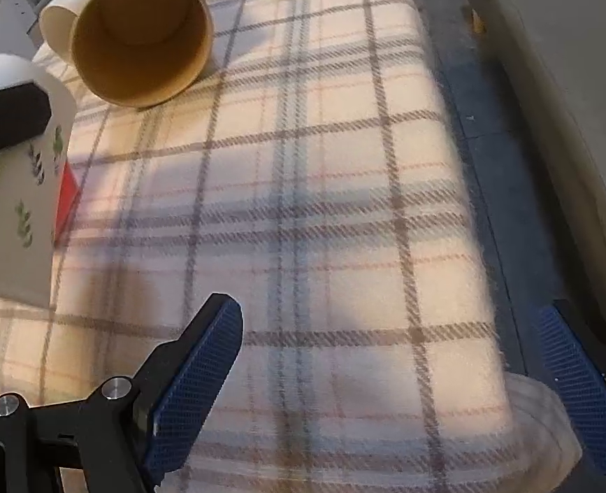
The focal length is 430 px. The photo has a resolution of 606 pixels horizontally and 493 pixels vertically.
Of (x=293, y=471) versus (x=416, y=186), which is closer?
(x=293, y=471)

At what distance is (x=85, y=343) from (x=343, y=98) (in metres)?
0.18

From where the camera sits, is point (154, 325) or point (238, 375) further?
point (154, 325)

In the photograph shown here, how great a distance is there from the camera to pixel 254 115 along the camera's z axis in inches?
8.72

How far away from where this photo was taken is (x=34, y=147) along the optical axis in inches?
5.65

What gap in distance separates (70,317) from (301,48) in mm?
200

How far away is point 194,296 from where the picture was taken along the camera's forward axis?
18.1cm

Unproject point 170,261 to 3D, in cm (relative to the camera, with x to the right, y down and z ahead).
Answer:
(-6.2, 0.8, 19.4)

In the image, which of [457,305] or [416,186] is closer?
[457,305]

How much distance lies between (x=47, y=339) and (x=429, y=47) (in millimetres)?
266

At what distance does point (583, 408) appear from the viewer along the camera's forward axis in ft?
0.24

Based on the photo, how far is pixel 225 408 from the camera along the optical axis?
0.15 meters

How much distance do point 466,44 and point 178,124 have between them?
2.922ft

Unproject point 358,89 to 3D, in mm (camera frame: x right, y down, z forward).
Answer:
(27, -79, 207)

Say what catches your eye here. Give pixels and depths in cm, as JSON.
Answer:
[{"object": "plaid-covered table", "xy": [286, 204], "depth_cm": 18.8}]

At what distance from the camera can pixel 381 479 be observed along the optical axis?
0.13m

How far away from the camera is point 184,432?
8.4 cm

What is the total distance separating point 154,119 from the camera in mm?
248
